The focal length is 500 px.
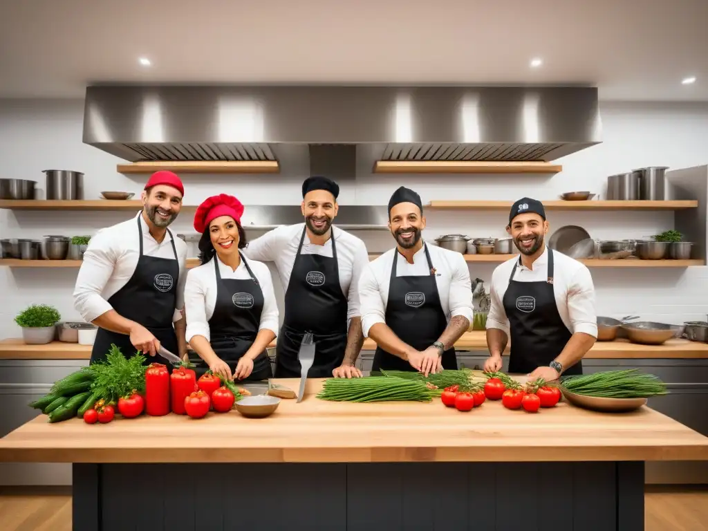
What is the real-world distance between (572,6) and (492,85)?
1.19 m

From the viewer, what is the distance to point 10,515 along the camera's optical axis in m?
3.43

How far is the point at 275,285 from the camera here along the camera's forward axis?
15.4ft

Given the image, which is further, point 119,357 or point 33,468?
point 33,468

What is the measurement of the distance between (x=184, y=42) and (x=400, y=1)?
1.45 meters

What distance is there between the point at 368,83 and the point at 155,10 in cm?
167

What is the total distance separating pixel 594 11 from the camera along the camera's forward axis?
115 inches

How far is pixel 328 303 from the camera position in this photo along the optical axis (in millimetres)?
3109

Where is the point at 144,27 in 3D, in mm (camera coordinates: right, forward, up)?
(-1282, 3080, 1460)

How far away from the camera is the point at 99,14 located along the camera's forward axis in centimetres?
294

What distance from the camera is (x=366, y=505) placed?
1.70 metres

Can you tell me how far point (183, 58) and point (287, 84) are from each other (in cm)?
80

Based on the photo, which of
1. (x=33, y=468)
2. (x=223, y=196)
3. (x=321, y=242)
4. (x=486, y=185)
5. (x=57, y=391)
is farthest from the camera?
(x=486, y=185)

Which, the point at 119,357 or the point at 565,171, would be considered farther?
the point at 565,171

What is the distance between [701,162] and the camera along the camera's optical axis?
4.85 m

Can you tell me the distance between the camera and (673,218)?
479cm

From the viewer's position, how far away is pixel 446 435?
1692mm

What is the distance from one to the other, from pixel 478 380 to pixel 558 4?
2144mm

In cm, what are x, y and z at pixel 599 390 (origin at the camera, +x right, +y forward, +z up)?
(95, 195, -48)

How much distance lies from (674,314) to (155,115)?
5.00m

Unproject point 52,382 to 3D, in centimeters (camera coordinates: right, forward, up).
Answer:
(-229, 381, -88)

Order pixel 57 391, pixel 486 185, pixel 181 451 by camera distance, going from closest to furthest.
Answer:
pixel 181 451 < pixel 57 391 < pixel 486 185

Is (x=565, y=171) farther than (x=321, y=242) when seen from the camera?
Yes
